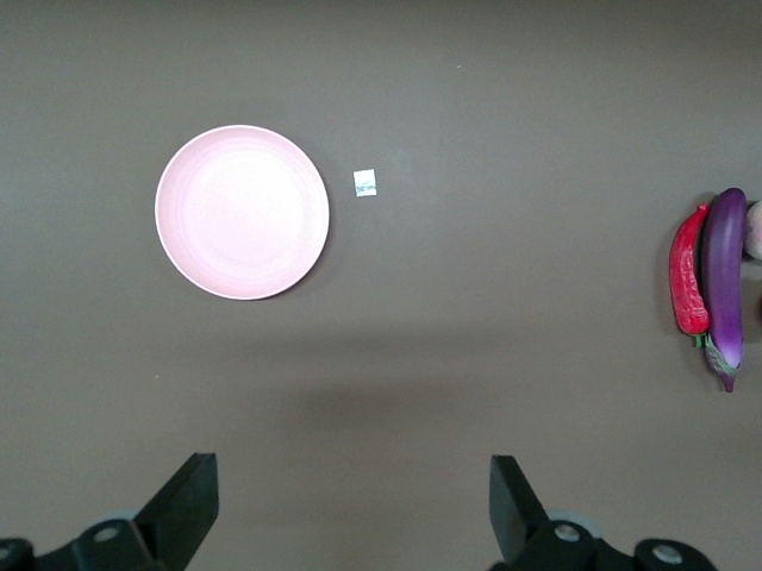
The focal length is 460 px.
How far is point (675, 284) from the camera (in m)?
0.56
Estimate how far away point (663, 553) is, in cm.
9.5
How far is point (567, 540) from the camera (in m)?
0.10
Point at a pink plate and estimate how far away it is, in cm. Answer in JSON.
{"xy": [242, 201], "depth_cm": 54.2}
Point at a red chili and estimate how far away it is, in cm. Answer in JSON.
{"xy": [692, 314], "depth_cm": 55.3}
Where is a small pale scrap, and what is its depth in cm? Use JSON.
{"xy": [363, 177], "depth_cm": 54.9}
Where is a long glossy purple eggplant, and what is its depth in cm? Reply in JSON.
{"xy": [726, 220], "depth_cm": 53.3}
